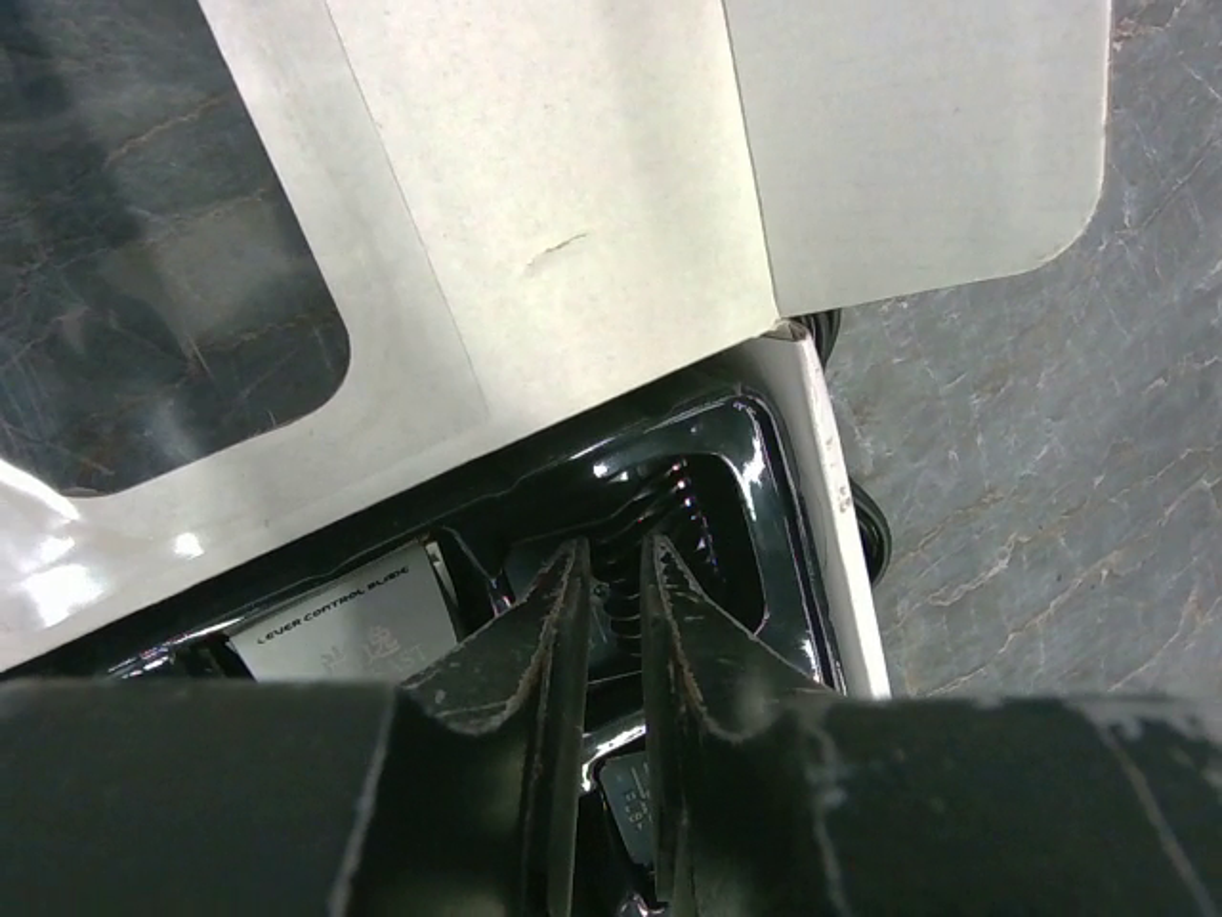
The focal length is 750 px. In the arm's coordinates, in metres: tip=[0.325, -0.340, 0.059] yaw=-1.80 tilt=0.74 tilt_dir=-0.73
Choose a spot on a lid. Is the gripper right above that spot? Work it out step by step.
Lid: pixel (524, 186)
Going straight down, the gripper lands at: (612, 554)
Offset right in the image ≈ -0.021 m
Offset up in the image ≈ 0.067 m
Image right, in the arm's axes = (cos(yaw), sin(yaw)) = (cos(-1.80), sin(-1.80)) = (-0.227, -0.974)
Image up, in the arm's axes = (-sin(yaw), cos(yaw)) = (0.974, -0.227)
Move = offset right × image right + offset up × image up = -0.021 × (-0.227, -0.974) + 0.067 × (0.974, -0.227) = (0.070, 0.005) m
New position = tip + move = (0.325, -0.340) + (0.070, 0.005) = (0.395, -0.335) m
Distance to move = √(0.070² + 0.005²) = 0.070 m
Lined up (within 0.02 m)? 0.070 ≥ 0.02, so no
